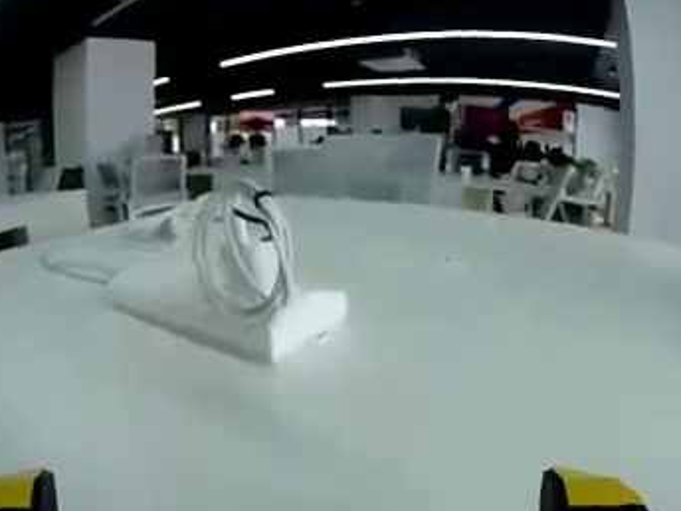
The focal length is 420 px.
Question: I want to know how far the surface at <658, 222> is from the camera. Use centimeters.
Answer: 198.4

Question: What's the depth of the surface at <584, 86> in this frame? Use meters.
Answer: 3.569

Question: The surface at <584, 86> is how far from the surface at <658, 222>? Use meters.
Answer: 2.319

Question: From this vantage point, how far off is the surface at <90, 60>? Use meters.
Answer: 3.574

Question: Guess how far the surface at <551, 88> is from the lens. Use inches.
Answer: 151.7

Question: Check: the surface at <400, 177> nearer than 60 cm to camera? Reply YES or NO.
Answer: NO.

